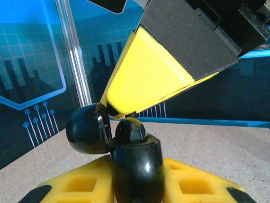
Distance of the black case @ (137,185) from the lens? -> 6.1cm
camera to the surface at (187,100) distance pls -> 66.2cm
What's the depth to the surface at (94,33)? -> 72.6cm
